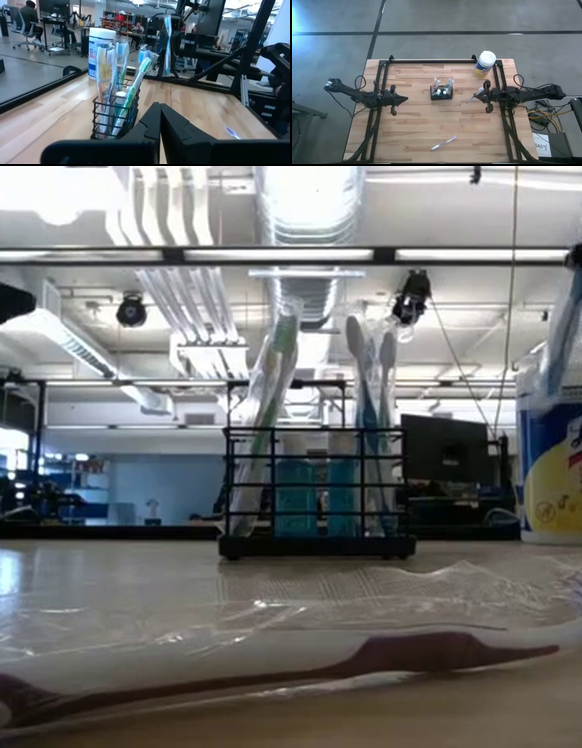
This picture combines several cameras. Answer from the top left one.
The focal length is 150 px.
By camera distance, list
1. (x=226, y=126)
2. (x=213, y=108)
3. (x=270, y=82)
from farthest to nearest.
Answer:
1. (x=270, y=82)
2. (x=213, y=108)
3. (x=226, y=126)

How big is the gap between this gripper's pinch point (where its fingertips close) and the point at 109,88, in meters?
0.193

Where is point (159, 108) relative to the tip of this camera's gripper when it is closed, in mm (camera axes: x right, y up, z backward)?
(-1, 3, 14)

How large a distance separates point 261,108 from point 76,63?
3292mm

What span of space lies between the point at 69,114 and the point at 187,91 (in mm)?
414

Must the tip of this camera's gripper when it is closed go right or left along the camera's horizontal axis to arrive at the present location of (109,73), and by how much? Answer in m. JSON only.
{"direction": "left", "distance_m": 0.080}

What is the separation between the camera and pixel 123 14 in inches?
147.87

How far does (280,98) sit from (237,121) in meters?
0.436

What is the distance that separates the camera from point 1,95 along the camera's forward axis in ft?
6.149

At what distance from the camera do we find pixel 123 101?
288 millimetres

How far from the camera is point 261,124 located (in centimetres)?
42.2

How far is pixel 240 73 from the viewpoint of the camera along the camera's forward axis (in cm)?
68.1

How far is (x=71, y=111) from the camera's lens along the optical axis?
393mm

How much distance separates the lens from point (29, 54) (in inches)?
135.97

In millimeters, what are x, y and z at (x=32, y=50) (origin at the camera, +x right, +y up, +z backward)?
(-2930, 850, -3733)

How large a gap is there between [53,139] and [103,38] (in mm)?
395

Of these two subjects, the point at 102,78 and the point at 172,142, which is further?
the point at 102,78

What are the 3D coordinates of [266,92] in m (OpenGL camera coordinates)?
(0.564, -0.041, -0.679)

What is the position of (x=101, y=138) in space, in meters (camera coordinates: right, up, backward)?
(-0.092, -0.112, -0.299)

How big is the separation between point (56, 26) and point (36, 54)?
845 mm

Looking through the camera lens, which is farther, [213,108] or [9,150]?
[213,108]

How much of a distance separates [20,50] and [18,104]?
170.15 inches

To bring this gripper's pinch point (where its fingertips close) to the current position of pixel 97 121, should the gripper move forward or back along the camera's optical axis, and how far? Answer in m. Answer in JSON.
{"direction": "forward", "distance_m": 0.214}

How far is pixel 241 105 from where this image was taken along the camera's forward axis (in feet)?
1.683

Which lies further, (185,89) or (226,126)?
(185,89)

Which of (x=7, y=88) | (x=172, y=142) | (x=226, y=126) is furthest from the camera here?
(x=7, y=88)

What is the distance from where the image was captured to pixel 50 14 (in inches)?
139.61
